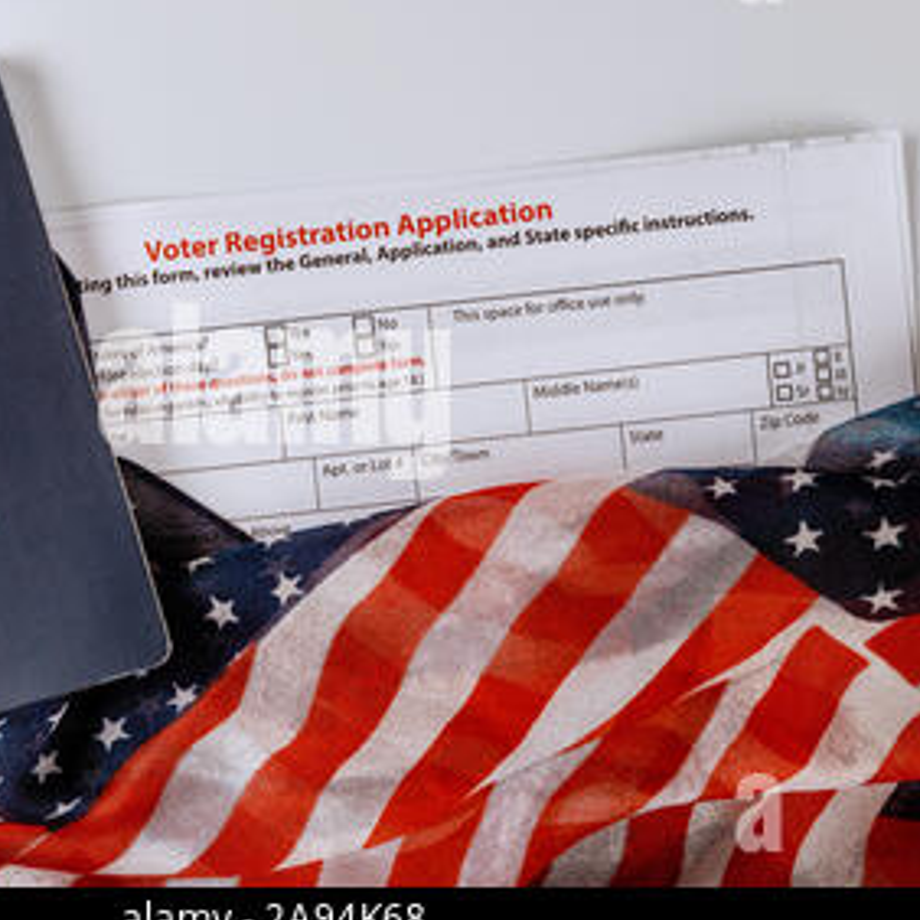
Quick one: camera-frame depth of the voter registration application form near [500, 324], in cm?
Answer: I'd say 35.8 centimeters.
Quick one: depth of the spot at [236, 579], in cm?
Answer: I'd say 35.6 centimeters.
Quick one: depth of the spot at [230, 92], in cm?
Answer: I'd say 35.7 centimeters.
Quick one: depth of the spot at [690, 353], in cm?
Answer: I'd say 35.7 centimeters.
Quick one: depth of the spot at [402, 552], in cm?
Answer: I'd say 35.1 centimeters.
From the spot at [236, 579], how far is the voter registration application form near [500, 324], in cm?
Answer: Just about 7.3 centimeters.
